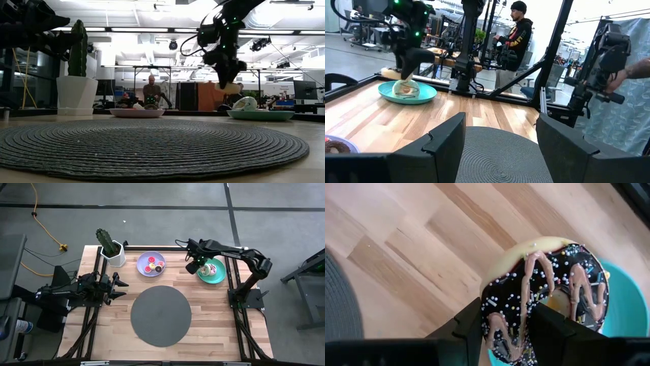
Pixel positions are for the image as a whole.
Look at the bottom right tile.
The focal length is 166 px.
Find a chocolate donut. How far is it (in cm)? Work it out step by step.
Position in the image: (540, 297)
Opposite edges: (482, 330), (600, 263)
Apparent span = sqrt((600 - 482)**2 + (330 - 263)**2) = 136 px
Real span ~ 7.4 cm
Distance = focal length * real span / apparent span = 166 * 7.4 / 136 = 9.0 cm
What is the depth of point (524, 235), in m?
0.197
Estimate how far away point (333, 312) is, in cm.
20.2
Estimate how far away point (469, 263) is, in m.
0.201
